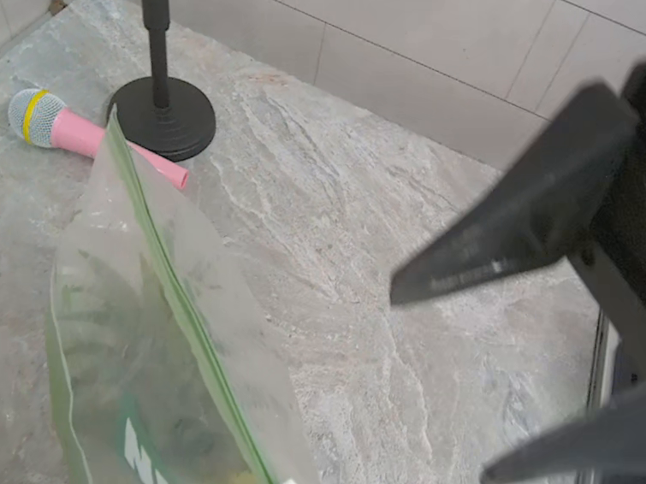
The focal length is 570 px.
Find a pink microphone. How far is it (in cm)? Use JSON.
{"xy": [38, 116], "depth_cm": 54.1}
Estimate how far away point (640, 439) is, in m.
0.145
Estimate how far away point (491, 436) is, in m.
0.500
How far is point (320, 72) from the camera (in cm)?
75.2
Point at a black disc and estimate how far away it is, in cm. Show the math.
Location: (170, 131)
Edges: (115, 92), (212, 137)
Span in pixels = √((212 - 115)² + (137 - 92)²) = 107 px
Real span ≈ 11.4 cm
Distance = focal length × real span / span in pixels = 570 × 11.4 / 107 = 60.7 cm
